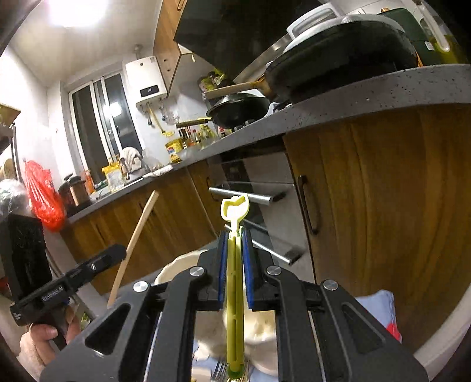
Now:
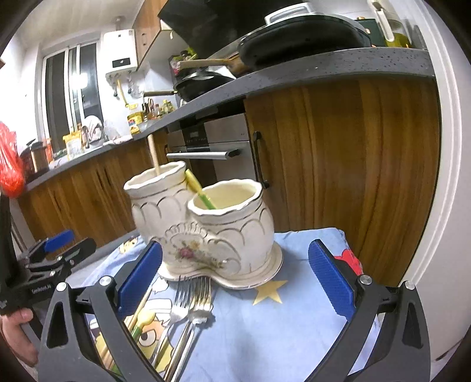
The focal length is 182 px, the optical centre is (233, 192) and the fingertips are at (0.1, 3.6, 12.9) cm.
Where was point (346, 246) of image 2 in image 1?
[391, 317]
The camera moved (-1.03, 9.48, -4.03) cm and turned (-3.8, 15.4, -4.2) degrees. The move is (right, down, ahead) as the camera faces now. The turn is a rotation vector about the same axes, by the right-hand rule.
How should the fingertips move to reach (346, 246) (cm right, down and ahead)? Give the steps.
Match in image 1: (391, 317)
Lens distortion: too large to triangulate
Depth by eye ≈ 22.8 cm
Right of the camera ≈ 17.1 cm
Down from the camera ≈ 8.2 cm
From the fingertips = (right, down, depth) - fingertips = (17.1, 8.2, 22.8) - (0.1, 3.6, 12.9) = (17.0, 4.6, 9.9) cm
Between the fingers? no
